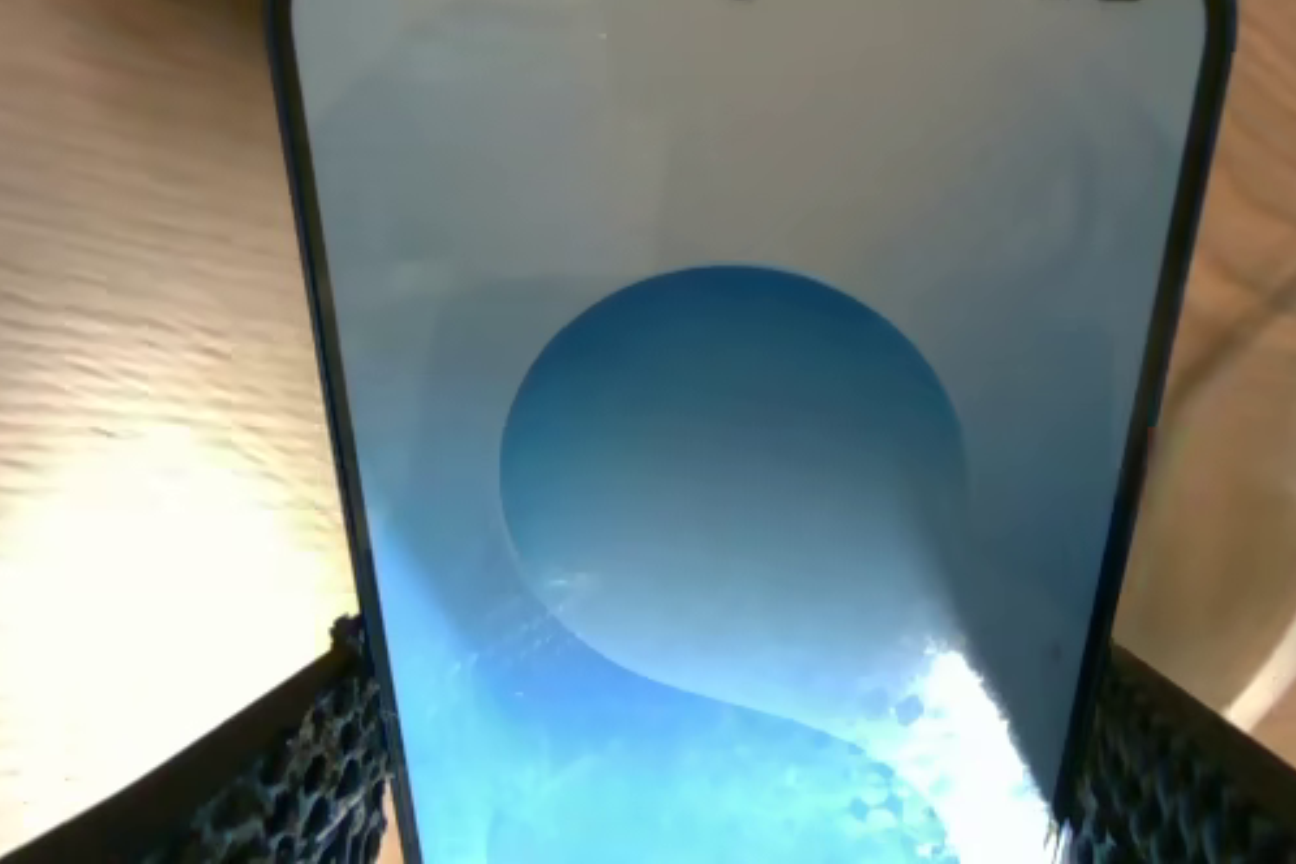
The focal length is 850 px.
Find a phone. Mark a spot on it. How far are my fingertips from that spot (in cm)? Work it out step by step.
Where the fingertips would meet: at (729, 695), depth ≈ 9.5 cm
Phone: at (745, 186), depth ≈ 7.1 cm
Forward = object depth - fingertip depth = 7.1 - 9.5 = -2.4 cm
Right of the fingertips ≈ 0.2 cm
Down from the fingertips ≈ -5.1 cm
Distance = √(forward² + right² + down²) = √((-2.4)² + 0.2² + (-5.1)²) = 5.6 cm
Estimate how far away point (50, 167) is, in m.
0.125
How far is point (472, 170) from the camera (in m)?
0.072
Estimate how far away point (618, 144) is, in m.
0.070
